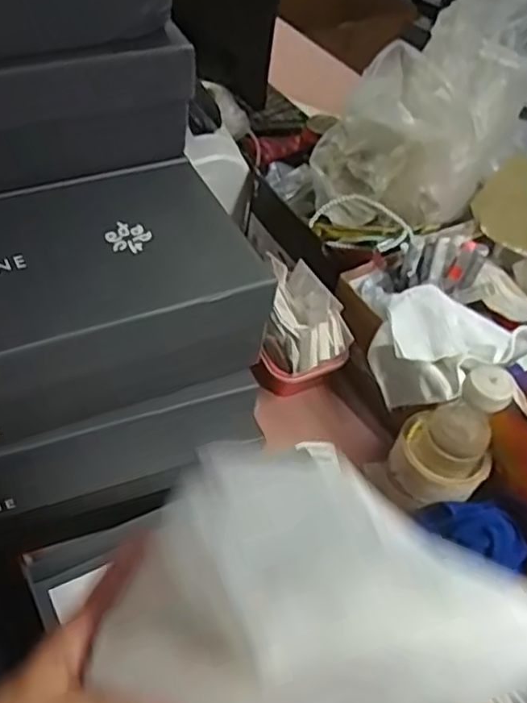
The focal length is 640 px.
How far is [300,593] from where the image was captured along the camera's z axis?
0.28 metres

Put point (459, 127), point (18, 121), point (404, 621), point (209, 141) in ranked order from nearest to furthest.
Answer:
point (404, 621) < point (18, 121) < point (459, 127) < point (209, 141)

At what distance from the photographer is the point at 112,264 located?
1.503 feet

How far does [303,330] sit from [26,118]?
37.1 cm

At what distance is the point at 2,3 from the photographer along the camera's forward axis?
1.340ft

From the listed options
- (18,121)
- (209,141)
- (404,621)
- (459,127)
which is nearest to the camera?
(404,621)

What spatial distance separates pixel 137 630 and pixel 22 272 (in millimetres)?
260

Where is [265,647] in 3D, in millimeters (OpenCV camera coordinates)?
(0, 131, 277)

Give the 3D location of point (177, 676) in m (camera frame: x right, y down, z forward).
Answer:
(-0.040, 0.151, 0.287)

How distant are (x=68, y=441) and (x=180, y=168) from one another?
0.25 metres

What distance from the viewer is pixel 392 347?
674 mm

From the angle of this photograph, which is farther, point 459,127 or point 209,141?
point 209,141

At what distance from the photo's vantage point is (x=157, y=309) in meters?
0.43

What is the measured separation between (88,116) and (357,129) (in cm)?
43.8

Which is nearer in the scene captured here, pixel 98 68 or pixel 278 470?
pixel 278 470

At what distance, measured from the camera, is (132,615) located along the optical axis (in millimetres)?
296

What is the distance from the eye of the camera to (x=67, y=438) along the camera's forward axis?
0.47 m

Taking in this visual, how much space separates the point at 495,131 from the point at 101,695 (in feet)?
2.44

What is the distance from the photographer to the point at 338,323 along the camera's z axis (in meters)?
0.73

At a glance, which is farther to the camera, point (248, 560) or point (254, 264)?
point (254, 264)

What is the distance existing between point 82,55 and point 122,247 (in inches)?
5.34

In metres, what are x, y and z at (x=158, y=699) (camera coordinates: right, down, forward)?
(-0.050, 0.164, 0.289)

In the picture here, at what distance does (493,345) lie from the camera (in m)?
0.64
